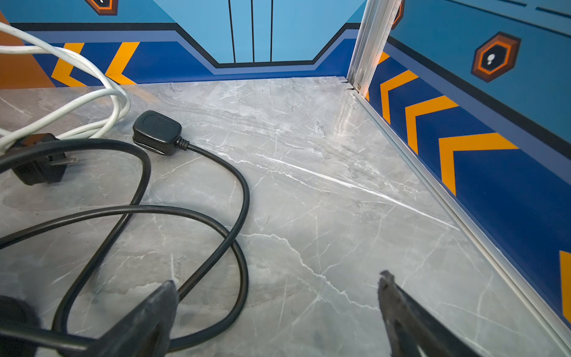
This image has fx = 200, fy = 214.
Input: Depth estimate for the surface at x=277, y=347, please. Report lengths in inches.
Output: 5.7 in
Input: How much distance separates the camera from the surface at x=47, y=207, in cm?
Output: 19.3 cm
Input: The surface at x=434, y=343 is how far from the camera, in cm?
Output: 6.7 cm
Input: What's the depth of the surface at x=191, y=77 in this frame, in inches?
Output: 15.7 in
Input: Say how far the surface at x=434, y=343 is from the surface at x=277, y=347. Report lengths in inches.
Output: 4.4 in
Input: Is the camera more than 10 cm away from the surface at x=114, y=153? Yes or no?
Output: Yes
